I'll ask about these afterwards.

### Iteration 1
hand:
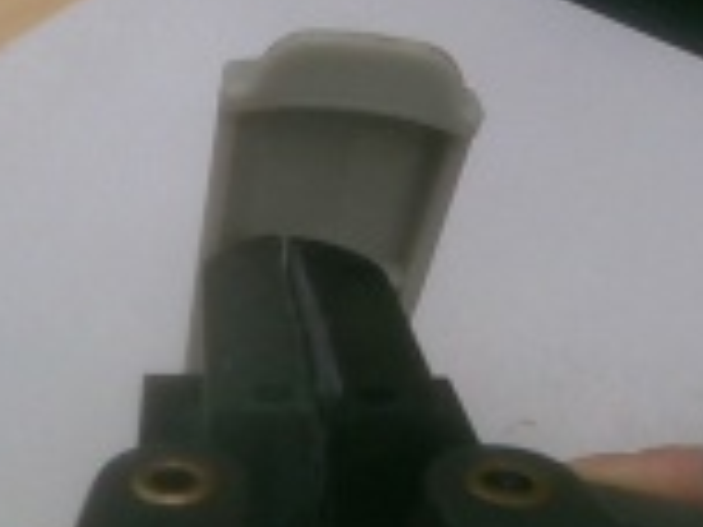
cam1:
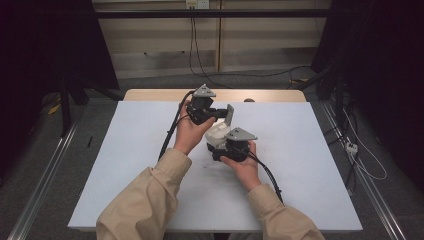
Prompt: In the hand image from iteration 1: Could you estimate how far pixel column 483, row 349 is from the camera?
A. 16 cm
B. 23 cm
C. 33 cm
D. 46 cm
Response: C


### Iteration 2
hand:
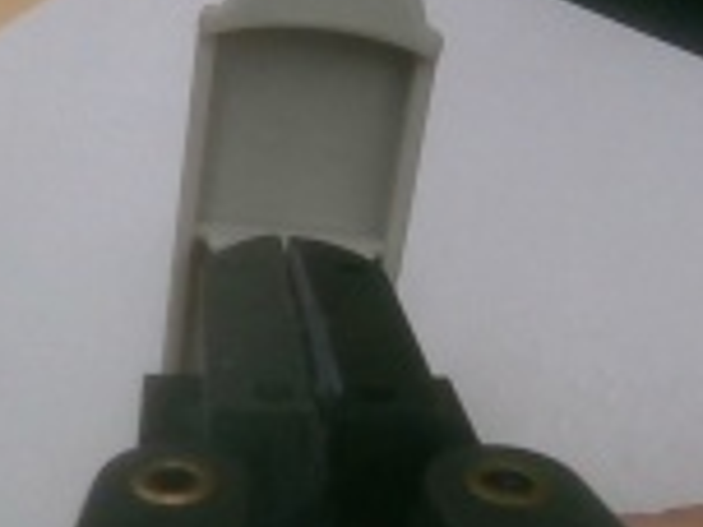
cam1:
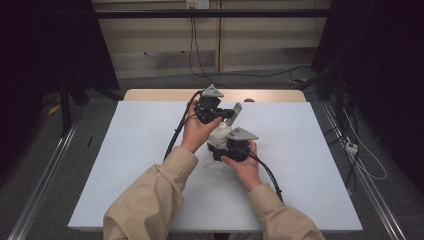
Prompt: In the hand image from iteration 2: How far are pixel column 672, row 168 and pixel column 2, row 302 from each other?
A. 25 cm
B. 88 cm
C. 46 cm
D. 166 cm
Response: A

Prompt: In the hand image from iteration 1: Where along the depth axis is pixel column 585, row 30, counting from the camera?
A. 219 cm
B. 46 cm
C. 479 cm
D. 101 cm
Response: B

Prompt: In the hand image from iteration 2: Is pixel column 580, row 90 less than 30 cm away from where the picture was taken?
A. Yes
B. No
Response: B

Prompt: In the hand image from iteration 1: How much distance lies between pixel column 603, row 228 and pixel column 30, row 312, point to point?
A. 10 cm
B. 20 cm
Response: B

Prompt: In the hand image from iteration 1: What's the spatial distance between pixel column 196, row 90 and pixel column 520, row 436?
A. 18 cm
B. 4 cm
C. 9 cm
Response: A

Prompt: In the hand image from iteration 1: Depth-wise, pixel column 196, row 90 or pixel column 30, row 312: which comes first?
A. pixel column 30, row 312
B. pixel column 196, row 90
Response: A

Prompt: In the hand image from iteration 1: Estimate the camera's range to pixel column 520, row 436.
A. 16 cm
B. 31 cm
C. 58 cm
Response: B

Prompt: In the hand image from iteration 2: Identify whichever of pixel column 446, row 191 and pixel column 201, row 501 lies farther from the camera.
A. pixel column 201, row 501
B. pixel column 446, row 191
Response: B

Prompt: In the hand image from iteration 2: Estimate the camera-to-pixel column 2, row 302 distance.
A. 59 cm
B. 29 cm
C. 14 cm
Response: B

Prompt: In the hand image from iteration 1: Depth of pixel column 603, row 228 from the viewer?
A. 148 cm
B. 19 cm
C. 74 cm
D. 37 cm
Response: D

